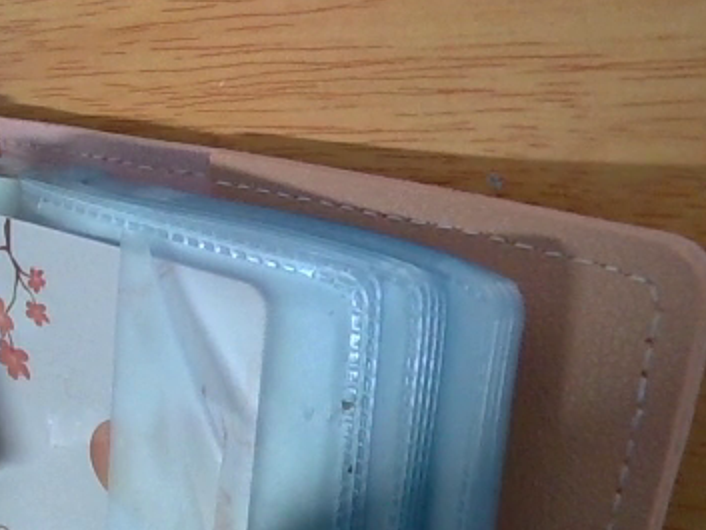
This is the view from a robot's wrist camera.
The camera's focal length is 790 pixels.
Of the point at column 81, row 95 and the soft pinkish-grey card holder located at column 595, row 465, nearest the camera position is the soft pinkish-grey card holder located at column 595, row 465.
A straight line from the soft pinkish-grey card holder located at column 595, row 465 to the point at column 563, row 5 would be 44mm long.
The scene depth at the point at column 507, row 475 is 84mm.
Of the point at column 679, row 177 and the point at column 41, row 475, the more distant from the viewpoint is the point at column 41, row 475.
The point at column 563, row 5 appears at a camera distance of 76mm.
The image puts the point at column 493, row 501 at a depth of 80mm.
